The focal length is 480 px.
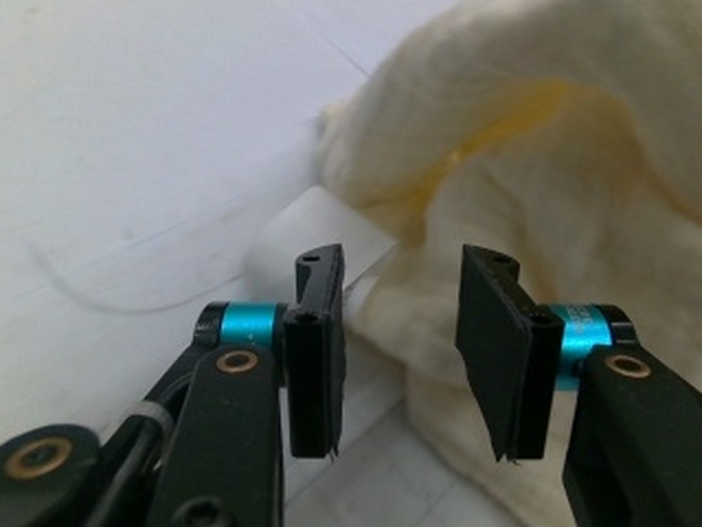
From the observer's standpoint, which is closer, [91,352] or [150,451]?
[150,451]

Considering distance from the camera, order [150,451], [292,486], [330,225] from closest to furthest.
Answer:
[150,451] → [292,486] → [330,225]

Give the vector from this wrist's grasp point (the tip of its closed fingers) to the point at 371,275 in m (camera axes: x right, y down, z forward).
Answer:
(-0.005, -0.004, 0.009)

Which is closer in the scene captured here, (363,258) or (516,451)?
(516,451)

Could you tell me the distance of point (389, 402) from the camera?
12.9 cm

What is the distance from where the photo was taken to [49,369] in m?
0.11

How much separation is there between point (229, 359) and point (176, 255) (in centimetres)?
7.6

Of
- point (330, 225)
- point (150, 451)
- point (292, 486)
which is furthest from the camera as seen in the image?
point (330, 225)

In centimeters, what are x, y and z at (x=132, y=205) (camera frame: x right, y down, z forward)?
(-6.5, -1.7, 14.3)

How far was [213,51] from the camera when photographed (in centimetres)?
19.3

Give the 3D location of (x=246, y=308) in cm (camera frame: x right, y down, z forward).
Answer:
(-1.8, 0.8, 8.3)

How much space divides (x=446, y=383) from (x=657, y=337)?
45 mm

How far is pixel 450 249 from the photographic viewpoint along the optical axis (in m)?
0.12

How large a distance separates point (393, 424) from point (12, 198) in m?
0.12

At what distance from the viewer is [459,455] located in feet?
0.40

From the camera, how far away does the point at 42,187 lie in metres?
0.14

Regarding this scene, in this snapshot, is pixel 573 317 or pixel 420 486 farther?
pixel 420 486

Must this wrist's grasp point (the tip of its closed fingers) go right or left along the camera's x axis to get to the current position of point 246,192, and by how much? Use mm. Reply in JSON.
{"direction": "left", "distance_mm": 45}

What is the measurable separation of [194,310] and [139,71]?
0.334 ft

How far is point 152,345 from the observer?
0.12 meters

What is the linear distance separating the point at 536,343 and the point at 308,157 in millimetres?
122

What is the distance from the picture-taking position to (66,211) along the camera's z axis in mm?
137

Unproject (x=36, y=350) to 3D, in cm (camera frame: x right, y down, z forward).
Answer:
(-7.5, 2.1, 11.4)

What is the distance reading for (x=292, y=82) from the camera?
0.639ft

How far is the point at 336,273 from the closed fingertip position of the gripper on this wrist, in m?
0.03

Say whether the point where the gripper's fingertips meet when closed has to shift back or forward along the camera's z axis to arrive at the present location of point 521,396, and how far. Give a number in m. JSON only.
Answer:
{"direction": "back", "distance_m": 0.041}

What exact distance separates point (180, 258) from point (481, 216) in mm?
85
